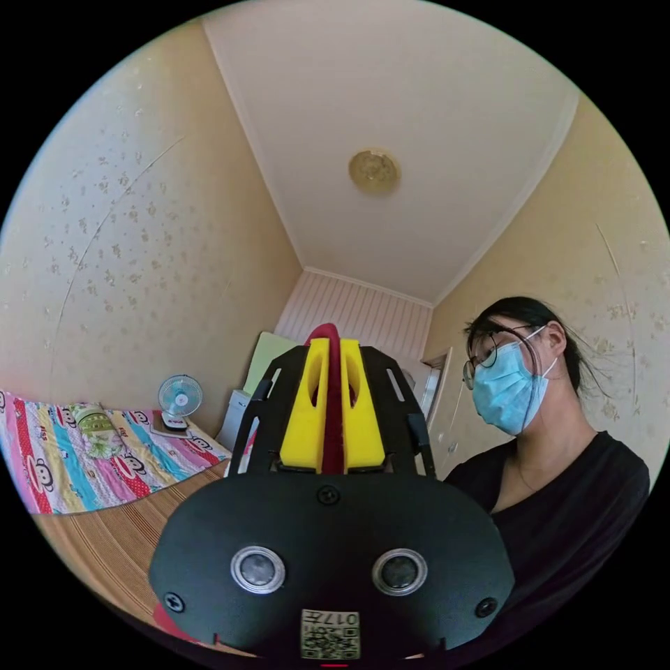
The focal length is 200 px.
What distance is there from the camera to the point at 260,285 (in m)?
2.32

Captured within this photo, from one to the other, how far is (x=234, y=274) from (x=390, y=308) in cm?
213.9

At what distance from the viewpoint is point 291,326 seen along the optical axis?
2.85 m

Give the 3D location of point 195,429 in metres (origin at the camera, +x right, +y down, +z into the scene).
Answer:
(-1.312, 0.805, 1.401)

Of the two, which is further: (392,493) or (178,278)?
(178,278)

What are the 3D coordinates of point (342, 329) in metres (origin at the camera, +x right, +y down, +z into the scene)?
(0.049, -0.172, 2.792)

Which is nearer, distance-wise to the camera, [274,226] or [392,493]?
[392,493]

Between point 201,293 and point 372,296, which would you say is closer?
point 201,293

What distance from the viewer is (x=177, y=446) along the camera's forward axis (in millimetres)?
1070

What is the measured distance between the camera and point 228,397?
7.350 ft

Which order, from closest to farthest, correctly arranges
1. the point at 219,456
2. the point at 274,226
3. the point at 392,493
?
1. the point at 392,493
2. the point at 219,456
3. the point at 274,226

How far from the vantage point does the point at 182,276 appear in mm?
1307

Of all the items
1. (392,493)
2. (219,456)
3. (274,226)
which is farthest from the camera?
(274,226)

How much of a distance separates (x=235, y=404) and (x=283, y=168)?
9.301 feet

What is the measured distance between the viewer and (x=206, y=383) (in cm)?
187.0

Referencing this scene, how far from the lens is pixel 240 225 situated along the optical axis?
5.564ft

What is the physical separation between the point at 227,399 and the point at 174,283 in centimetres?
158.5

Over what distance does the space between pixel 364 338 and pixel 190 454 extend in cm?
241.0

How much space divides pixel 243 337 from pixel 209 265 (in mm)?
1016

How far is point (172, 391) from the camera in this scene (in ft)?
4.00

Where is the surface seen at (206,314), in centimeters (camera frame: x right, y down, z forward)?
(-131.3, -26.6, 168.9)

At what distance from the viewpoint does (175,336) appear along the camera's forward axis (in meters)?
1.39

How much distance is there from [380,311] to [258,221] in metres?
2.02
